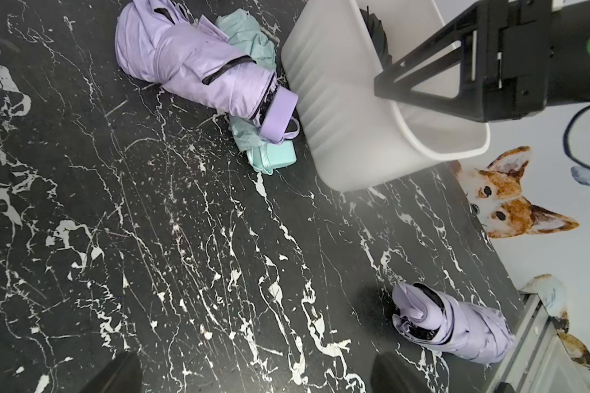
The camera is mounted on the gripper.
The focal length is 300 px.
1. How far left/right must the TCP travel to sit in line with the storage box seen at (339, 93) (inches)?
3.3 in to the right
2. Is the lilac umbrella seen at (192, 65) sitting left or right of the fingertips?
left
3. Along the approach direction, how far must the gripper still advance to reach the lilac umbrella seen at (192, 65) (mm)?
220 mm
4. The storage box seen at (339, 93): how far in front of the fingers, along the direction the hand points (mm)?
258 mm
